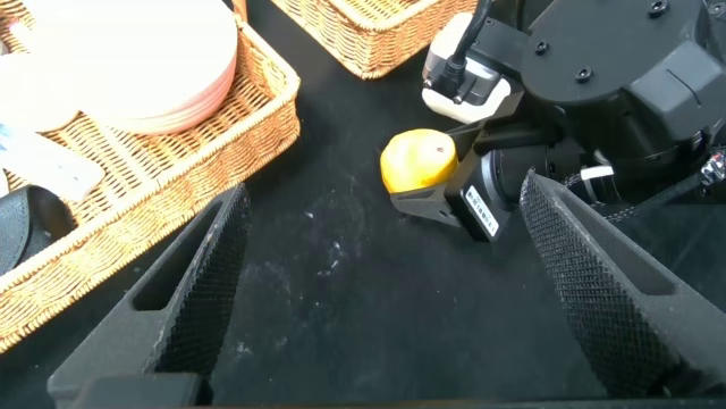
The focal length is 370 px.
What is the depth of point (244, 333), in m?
0.277
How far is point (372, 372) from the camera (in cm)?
27.3
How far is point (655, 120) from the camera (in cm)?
14.9
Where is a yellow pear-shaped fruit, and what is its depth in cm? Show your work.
Position in the image: (420, 163)
Edge pixels: (381, 166), (455, 152)
Apparent size = √((455 - 381)² + (166 - 152)²) = 75 px
True size ≈ 6.1 cm
Distance from the camera = focal length · true size / apparent size = 370 · 6.1 / 75 = 30.1 cm
